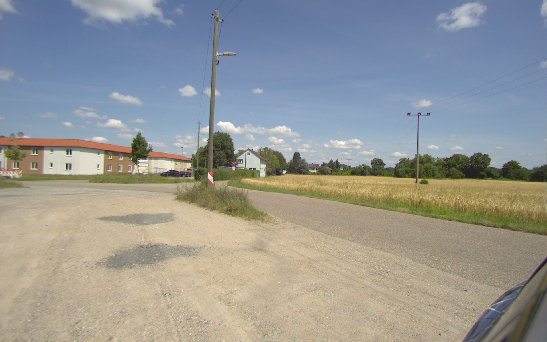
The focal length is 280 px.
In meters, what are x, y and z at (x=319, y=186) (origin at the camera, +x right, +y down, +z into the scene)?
(3.15, 1.15, 17.91)

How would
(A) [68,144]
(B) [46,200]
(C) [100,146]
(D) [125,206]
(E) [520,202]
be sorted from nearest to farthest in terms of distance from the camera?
1. (E) [520,202]
2. (D) [125,206]
3. (B) [46,200]
4. (A) [68,144]
5. (C) [100,146]

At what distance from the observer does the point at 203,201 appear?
10.7 metres

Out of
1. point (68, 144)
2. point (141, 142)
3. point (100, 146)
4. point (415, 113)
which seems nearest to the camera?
point (141, 142)

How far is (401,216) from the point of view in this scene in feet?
28.9

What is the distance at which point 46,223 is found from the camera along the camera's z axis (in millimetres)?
7578

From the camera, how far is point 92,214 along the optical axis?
9.00 m

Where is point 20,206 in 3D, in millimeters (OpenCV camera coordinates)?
(-9361, 1412, 10611)

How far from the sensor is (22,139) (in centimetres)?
5986

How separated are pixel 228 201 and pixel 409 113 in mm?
50557

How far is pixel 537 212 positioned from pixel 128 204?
45.3 feet

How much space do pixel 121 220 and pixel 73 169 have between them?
59.1 metres

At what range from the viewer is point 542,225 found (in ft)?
23.8

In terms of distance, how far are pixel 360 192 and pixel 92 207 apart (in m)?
12.1

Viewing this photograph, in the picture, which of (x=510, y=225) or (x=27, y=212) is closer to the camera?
(x=510, y=225)

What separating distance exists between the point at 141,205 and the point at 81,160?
55.8 metres

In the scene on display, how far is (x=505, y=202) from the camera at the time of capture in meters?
9.23

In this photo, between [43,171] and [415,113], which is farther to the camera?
[43,171]

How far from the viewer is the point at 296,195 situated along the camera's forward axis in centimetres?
1544

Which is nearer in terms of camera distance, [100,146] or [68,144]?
[68,144]

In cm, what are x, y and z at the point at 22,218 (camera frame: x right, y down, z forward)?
(-727, 143, 832)

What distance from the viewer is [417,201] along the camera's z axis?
39.9 feet

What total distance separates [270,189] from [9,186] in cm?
2062
